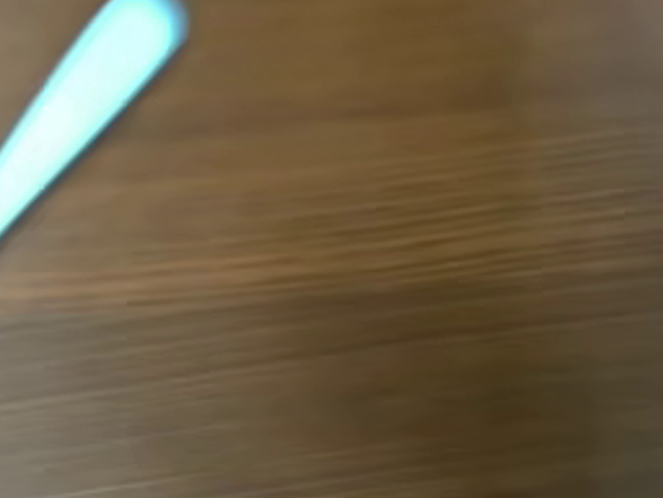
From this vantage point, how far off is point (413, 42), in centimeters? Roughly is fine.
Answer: 24 cm.
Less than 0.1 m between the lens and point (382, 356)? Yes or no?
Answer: No.
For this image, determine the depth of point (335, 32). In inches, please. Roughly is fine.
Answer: 9 in.
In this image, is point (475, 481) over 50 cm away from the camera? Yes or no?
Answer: No.
